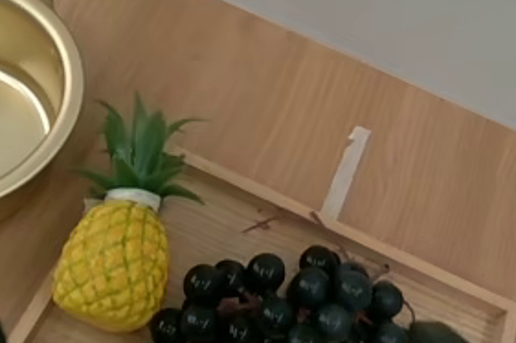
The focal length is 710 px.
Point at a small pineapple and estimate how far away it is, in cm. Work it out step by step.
Location: (114, 259)
Opposite edges: (95, 324), (163, 115)
Size in the image = √((163 − 95)² + (324 − 115)²) = 220 px
Real size ≈ 11.5 cm
Distance from the camera = focal length × real size ÷ size in the image = 710 × 11.5 ÷ 220 = 37.1 cm
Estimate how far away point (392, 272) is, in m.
0.45
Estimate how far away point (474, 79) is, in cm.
51.6
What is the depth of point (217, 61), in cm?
51.6
